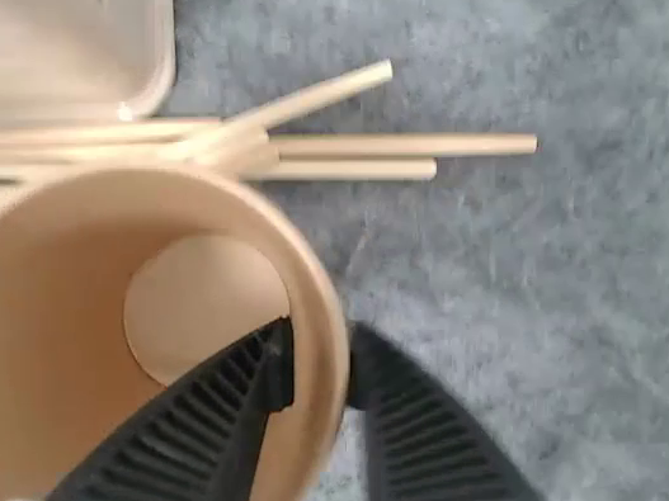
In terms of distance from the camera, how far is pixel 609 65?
179 mm

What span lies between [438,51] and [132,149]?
0.10m

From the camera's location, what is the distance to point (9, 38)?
0.419 feet

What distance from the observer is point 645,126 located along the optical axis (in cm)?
17.8

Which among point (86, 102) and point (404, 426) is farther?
point (86, 102)

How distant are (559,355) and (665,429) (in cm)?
3.8

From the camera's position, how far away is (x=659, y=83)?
178mm

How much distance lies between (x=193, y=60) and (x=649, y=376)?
17.7 cm

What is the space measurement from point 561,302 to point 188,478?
0.436 feet

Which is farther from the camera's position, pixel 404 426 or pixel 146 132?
pixel 146 132

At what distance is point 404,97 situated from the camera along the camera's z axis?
185 mm

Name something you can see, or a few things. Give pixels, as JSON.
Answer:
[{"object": "cup", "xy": [66, 350]}]

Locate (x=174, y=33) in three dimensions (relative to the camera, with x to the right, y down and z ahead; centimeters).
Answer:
(-5.3, -7.2, 18.9)

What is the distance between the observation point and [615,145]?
17.9 centimetres

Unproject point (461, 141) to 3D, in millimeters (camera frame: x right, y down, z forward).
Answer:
(40, -34, 180)

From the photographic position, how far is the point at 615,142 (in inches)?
7.04

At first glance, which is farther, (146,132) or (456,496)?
(146,132)

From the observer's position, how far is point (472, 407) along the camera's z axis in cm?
18.2
